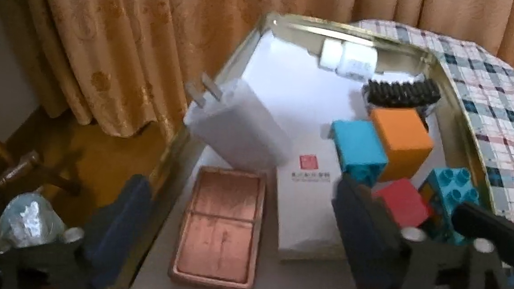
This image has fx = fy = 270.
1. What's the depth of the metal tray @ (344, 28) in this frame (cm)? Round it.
27cm
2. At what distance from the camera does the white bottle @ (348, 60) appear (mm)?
251mm
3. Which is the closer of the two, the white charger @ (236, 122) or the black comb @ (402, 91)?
The white charger
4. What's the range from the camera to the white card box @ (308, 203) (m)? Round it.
0.14m
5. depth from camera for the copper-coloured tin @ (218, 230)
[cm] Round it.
13cm
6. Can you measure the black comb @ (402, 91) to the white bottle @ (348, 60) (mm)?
72mm
